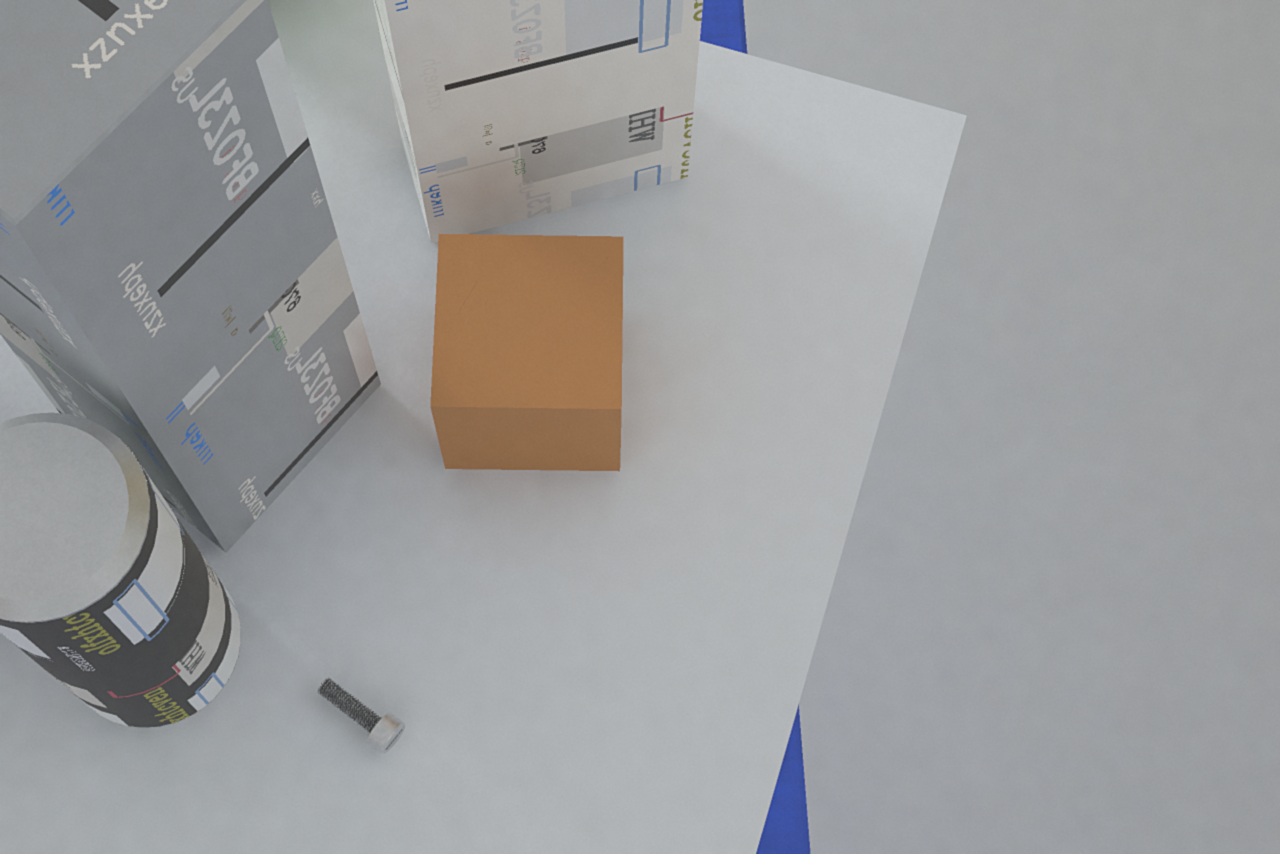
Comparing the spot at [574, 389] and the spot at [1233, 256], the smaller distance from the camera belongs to the spot at [574, 389].
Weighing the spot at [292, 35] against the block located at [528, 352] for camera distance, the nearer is the block located at [528, 352].
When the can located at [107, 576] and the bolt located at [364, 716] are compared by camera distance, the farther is the bolt.
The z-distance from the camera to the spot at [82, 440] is 18.4 inches.
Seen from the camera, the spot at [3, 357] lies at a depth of 24.3 inches.
